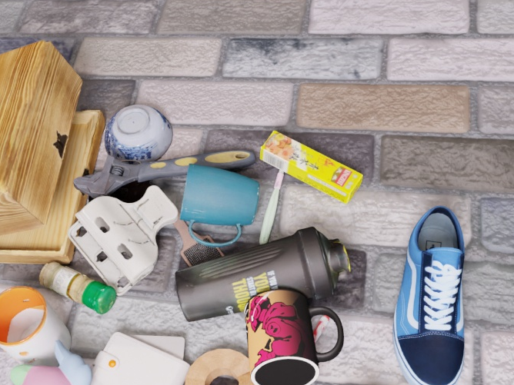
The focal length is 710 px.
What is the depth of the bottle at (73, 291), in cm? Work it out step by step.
Edge pixels: (41, 269), (113, 304)
Physical span across the view: about 11.2 cm
Span in pixels = sqrt((113 - 41)^2 + (304 - 269)^2) = 80 px
Distance = focal length * physical span / span in pixels = 710 * 11.2 / 80 = 99.4 cm
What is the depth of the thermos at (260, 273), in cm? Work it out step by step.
Edge pixels: (178, 301), (347, 253)
Physical span across the view: about 23.0 cm
Span in pixels = sqrt((347 - 178)^2 + (301 - 253)^2) = 176 px
Distance = focal length * physical span / span in pixels = 710 * 23.0 / 176 = 92.8 cm
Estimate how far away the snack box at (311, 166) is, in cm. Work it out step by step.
Edge pixels: (263, 144), (356, 190)
Physical span across the view: about 15.1 cm
Span in pixels = sqrt((356 - 263)^2 + (190 - 144)^2) = 104 px
Distance = focal length * physical span / span in pixels = 710 * 15.1 / 104 = 103.1 cm
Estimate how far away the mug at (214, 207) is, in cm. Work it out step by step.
Edge pixels: (218, 168), (218, 247)
Physical span across the view: about 11.1 cm
Span in pixels = 247 - 168 = 79 px
Distance = focal length * physical span / span in pixels = 710 * 11.1 / 79 = 99.8 cm
